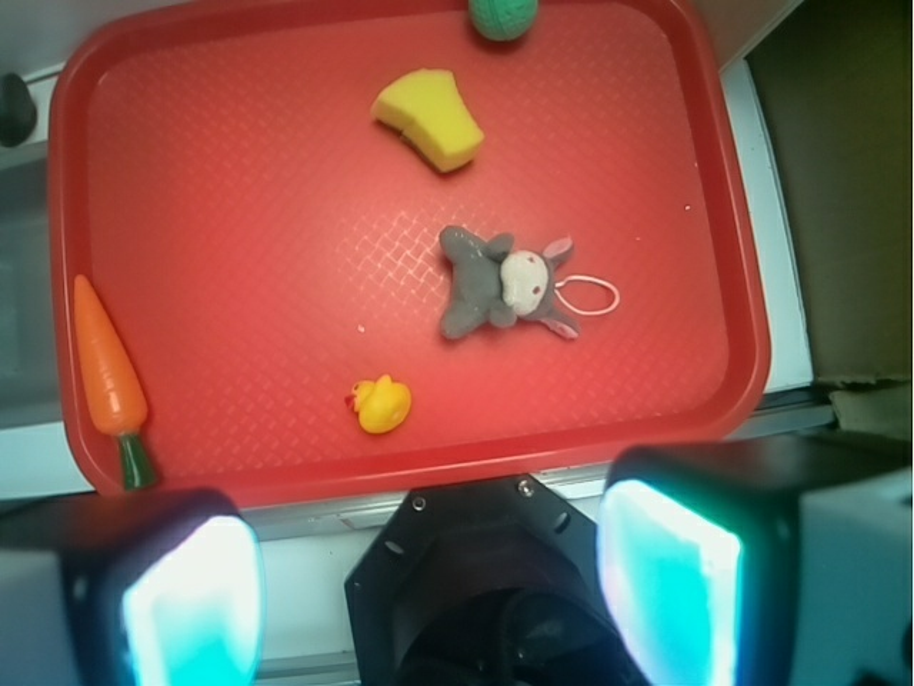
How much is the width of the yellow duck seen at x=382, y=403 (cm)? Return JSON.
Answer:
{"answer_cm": 3.2}
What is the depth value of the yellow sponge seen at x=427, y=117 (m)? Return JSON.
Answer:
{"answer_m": 0.254}
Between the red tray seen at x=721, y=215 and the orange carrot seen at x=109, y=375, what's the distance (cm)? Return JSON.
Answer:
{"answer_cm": 36.8}
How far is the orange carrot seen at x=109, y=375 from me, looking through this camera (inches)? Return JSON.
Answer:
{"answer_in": 9.9}
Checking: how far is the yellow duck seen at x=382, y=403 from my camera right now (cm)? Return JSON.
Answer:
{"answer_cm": 25.1}
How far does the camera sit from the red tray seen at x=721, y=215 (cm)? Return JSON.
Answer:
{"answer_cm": 27.7}
